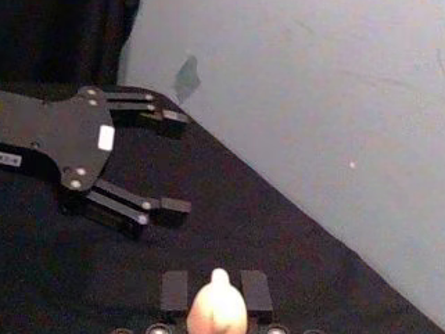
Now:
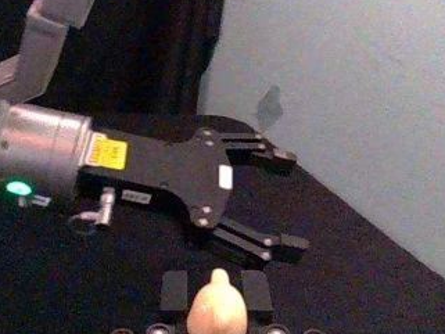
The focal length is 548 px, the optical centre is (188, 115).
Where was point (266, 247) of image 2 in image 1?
[144, 210]
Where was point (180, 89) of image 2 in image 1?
[99, 60]
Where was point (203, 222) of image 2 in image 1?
[75, 184]
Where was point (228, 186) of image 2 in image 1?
[108, 147]
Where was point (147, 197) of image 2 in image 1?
[18, 159]
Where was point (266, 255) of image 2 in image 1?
[143, 219]
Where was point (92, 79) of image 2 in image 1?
[4, 48]
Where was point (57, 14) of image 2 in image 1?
out of view
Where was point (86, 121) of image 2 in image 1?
out of view
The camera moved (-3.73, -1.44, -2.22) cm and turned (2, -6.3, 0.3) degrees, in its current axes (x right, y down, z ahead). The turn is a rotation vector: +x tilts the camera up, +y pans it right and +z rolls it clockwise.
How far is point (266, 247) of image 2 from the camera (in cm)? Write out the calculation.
Same point in image 1: (144, 210)
Lens distortion: small
Corrected for the turn = (144, 210) rotated by (-2, 6.3, -0.3) degrees = (205, 230)
Parallax in x = 205 - 266 = -61 px
Pixels from centre = 205 - 188 = 17 px
Depth = (focal length * move right - pixels from centre * move ahead) / parallax = (548 * (-3.73) - 17 * (-2.22)) / (-61) = (-2044.04 - (-37.74)) / (-61) = -2006.3 / (-61) = 32.9 cm
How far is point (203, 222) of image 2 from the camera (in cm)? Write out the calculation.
Same point in image 1: (75, 184)
Lens distortion: small
Corrected for the turn = (75, 184) rotated by (-2, 6.3, -0.3) degrees = (137, 203)
Parallax in x = 137 - 203 = -66 px
Pixels from centre = 137 - 188 = -51 px
Depth = (focal length * move right - pixels from centre * move ahead) / parallax = (548 * (-3.73) - (-51) * (-2.22)) / (-66) = (-2044.04 - 113.22) / (-66) = -2157.26 / (-66) = 32.7 cm
